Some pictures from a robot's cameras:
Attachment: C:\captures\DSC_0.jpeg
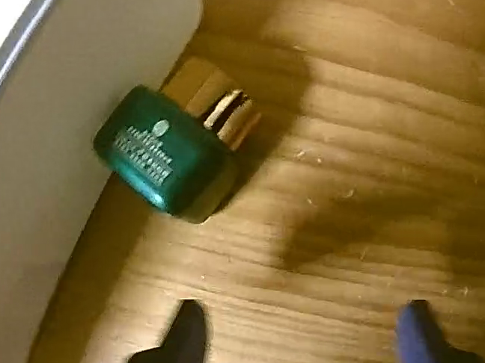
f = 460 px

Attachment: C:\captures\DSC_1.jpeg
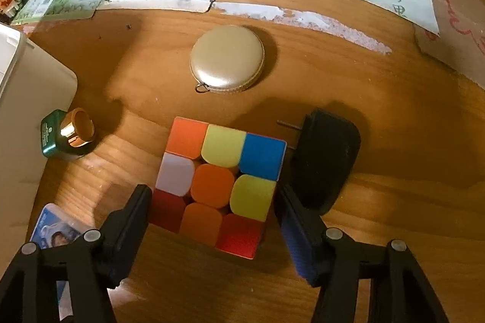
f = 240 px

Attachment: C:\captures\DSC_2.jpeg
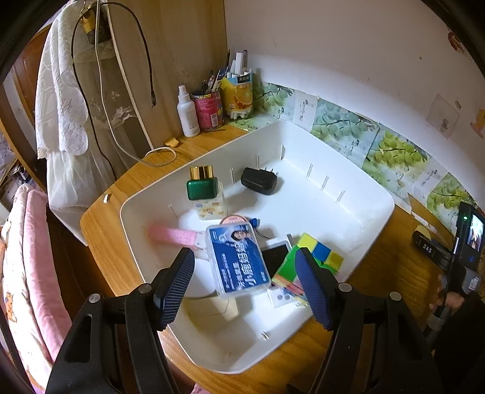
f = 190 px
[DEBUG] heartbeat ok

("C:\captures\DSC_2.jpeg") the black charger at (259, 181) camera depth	0.311m
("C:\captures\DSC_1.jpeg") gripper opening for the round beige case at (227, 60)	0.053m
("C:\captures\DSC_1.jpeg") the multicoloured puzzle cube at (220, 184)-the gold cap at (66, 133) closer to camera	The multicoloured puzzle cube
